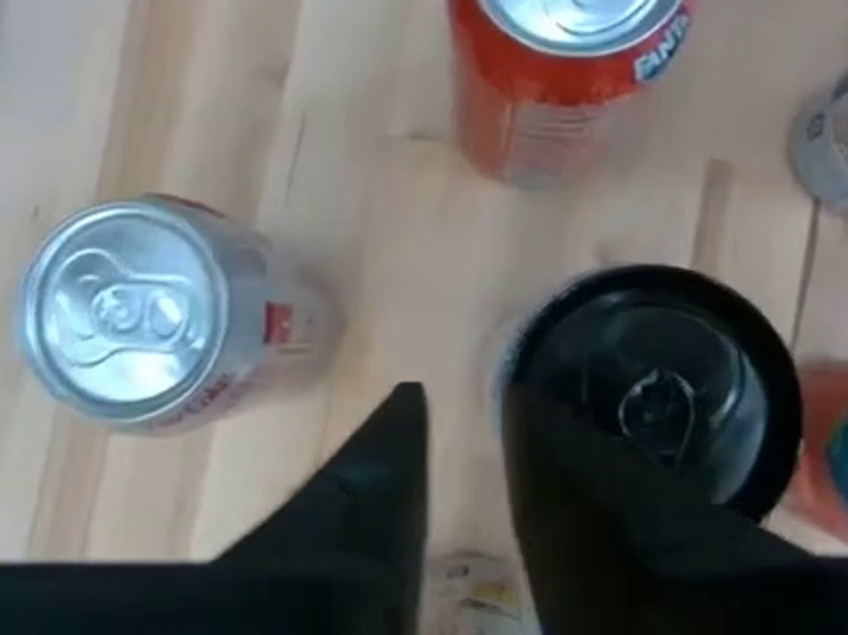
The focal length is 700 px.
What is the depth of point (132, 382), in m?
0.170
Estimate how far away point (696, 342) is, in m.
0.127
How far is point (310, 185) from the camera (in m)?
0.293
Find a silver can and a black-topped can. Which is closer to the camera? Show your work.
Silver can: pixel (177, 320), depth ≈ 17.1 cm
Black-topped can: pixel (649, 350), depth ≈ 12.8 cm
Depths: 12.8 < 17.1
Closer: black-topped can
